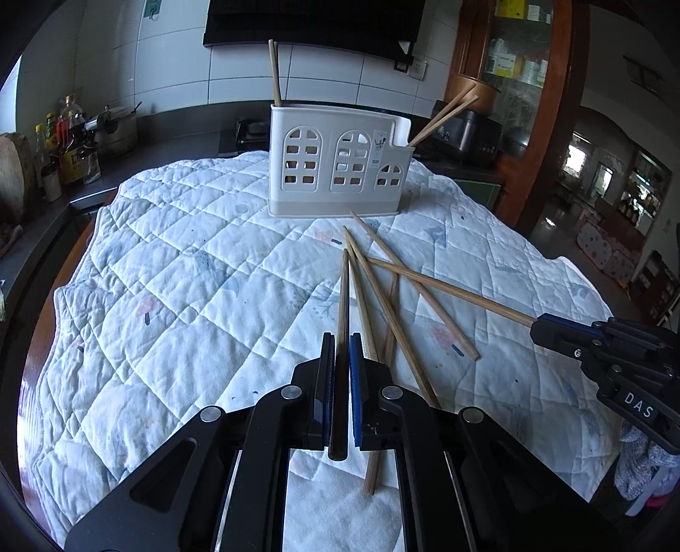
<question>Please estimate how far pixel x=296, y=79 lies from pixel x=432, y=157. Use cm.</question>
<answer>65.1 centimeters.</answer>
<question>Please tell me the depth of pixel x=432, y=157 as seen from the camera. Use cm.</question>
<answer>87.4 centimeters.</answer>
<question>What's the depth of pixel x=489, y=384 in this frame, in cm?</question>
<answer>18.2 centimeters.</answer>
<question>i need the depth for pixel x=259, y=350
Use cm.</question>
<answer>18.4 centimeters.</answer>
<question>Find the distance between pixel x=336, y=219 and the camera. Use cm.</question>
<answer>34.8 centimeters.</answer>
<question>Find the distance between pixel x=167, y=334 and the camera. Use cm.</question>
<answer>17.6 centimeters.</answer>
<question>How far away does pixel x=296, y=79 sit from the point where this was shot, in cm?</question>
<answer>86.3 centimeters.</answer>
